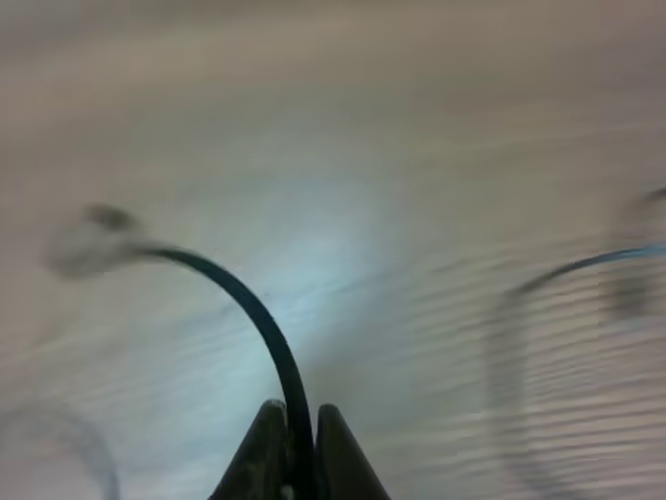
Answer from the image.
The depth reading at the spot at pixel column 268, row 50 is 43.3 cm.
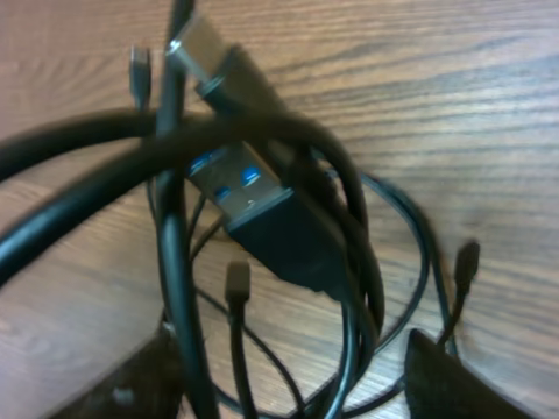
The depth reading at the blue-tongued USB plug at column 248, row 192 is 8.0 cm.
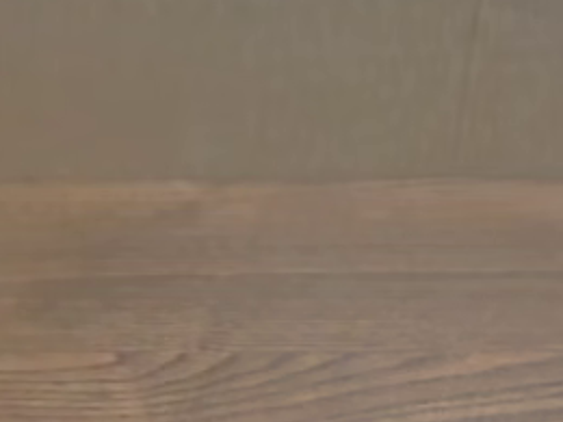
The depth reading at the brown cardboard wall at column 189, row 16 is 57.5 cm.
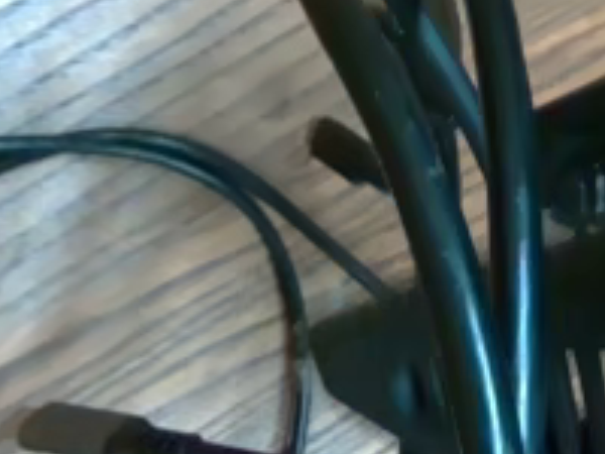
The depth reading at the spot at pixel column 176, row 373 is 29.4 cm.
